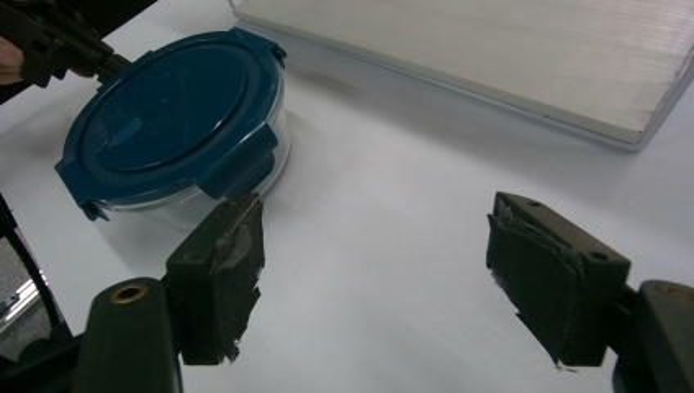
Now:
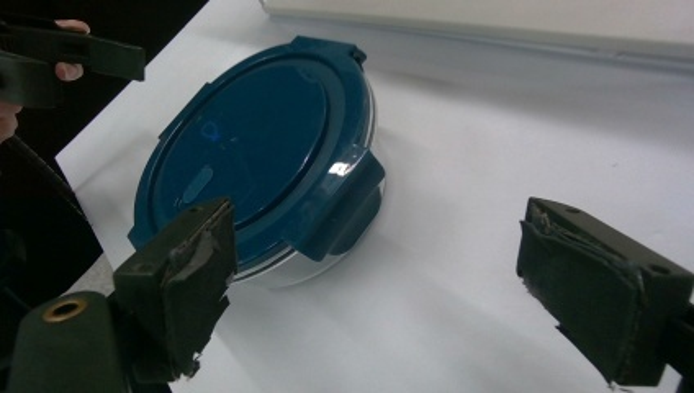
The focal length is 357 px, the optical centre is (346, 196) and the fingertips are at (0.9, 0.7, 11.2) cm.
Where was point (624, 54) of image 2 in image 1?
[548, 118]
